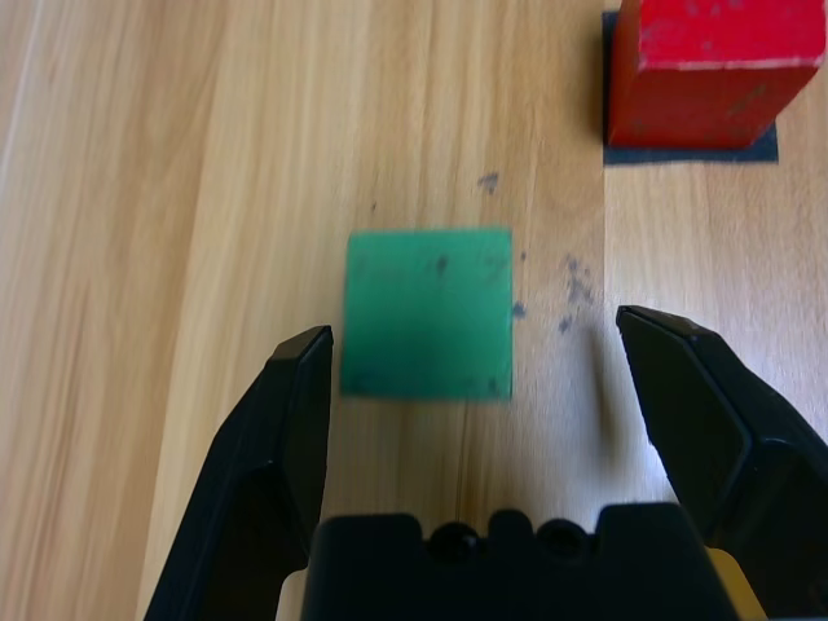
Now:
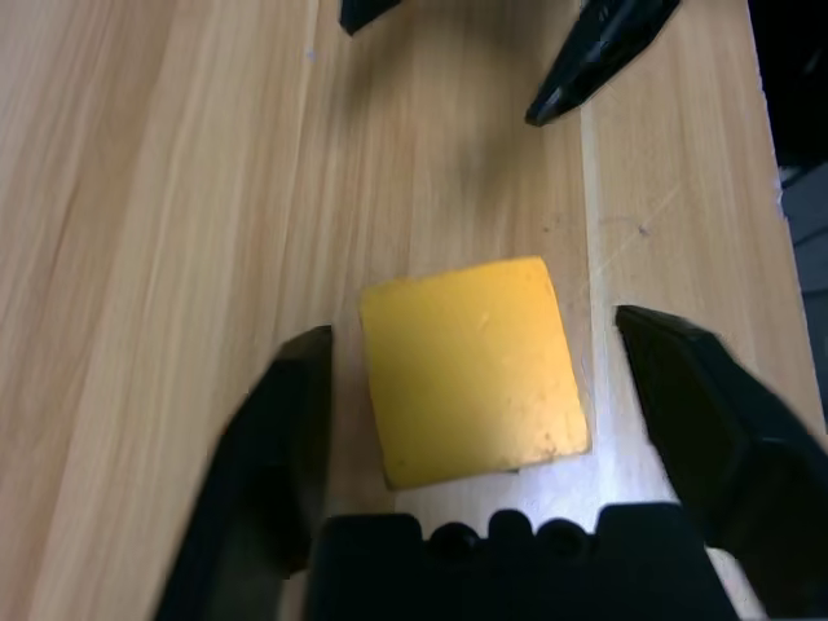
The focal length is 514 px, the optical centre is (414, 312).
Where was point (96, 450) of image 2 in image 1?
[256, 165]
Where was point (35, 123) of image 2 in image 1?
out of view
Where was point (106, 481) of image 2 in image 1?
[270, 197]
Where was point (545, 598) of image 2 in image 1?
on the gripper
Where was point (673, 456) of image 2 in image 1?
on the gripper
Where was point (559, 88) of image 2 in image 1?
out of view
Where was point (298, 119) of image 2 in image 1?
out of view
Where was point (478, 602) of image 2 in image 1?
on the gripper
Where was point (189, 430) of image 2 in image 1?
[363, 136]
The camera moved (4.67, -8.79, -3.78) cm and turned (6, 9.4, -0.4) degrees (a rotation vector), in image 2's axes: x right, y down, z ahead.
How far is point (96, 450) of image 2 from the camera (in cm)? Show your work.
Match in image 1: (256, 165)
Lens distortion: small
Corrected for the turn = (256, 165) rotated by (-6, -9.4, 0.4) degrees = (164, 213)
Shift in y = 213 - 450 = -237 px
Pixels from centre = 213 - 312 = -99 px
Depth = (focal length * move down - pixels from centre * move ahead) / shift = (514 * (-8.79) - (-99) * (-3.78)) / (-237) = (-4518.06 - 374.22) / (-237) = -4892.28 / (-237) = 20.6 cm
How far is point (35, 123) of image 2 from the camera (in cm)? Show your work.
Match in image 1: out of view, so can't triangulate
Estimated depth: about 25.1 cm
